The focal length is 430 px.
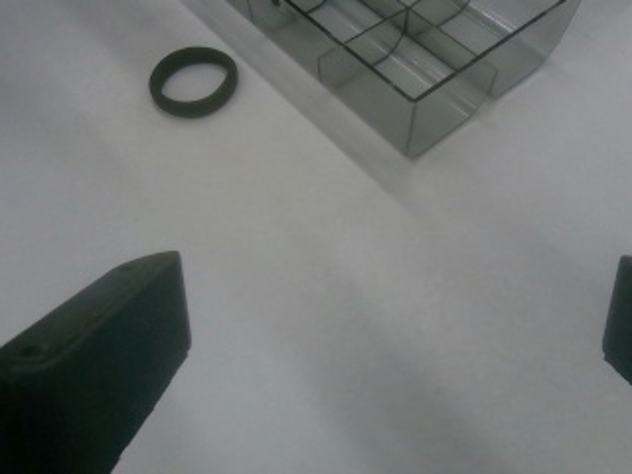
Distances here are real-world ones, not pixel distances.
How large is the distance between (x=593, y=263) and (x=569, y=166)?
0.170 ft

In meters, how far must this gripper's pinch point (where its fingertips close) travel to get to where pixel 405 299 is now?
0.07

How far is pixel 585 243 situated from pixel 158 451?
0.19 metres

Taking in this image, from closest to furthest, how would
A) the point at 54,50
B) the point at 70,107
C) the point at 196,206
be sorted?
the point at 196,206, the point at 70,107, the point at 54,50

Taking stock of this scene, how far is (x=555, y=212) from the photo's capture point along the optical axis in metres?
0.19

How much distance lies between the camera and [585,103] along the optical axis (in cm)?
21.8

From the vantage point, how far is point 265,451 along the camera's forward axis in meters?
0.15

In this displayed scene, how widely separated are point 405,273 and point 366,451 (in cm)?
7.0

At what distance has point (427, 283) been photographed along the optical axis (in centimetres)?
17.7

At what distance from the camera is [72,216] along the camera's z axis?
20.2 cm

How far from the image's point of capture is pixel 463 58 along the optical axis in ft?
0.76

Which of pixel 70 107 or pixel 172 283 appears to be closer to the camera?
pixel 172 283

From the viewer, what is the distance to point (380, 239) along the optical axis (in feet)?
0.62

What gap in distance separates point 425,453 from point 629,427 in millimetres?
77

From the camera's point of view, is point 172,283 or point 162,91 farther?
point 162,91

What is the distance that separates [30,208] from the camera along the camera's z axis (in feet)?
0.67

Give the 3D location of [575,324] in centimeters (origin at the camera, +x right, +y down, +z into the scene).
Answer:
(10.6, 3.6, 16.5)

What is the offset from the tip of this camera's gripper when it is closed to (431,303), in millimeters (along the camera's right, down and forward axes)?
(28, 21, 62)

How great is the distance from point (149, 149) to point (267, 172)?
6.0 cm

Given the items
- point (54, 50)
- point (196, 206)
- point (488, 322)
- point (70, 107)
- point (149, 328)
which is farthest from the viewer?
point (54, 50)

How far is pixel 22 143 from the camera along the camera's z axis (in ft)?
0.73

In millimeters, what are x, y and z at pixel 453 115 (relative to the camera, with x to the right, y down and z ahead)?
(65, -58, 199)

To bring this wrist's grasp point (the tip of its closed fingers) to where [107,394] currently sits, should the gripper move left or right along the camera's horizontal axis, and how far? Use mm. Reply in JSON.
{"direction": "left", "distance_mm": 51}

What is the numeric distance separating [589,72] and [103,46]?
0.28 m

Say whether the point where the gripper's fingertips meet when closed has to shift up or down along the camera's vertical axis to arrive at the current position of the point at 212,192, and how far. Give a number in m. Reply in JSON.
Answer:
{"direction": "up", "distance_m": 0.027}

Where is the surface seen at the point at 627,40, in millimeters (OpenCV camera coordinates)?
(186, -118, 238)
